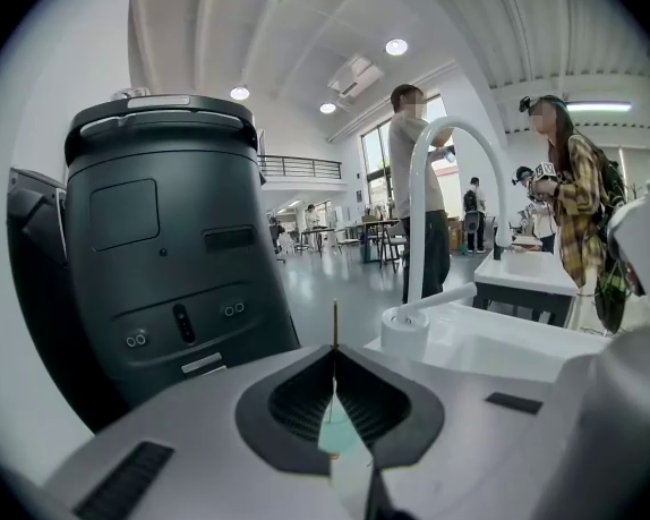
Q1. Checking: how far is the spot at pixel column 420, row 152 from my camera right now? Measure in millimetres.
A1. Around 144 mm

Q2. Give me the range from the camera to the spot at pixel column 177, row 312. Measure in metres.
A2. Around 0.282 m

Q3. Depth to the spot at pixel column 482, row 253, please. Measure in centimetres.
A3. Around 278.9 cm

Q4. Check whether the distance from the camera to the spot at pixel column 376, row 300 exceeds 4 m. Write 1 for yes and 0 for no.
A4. 0

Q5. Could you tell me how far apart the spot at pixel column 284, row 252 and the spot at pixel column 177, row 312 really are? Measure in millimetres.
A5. Around 5039 mm

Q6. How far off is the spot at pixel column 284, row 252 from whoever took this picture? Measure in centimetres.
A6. Around 522.0 cm

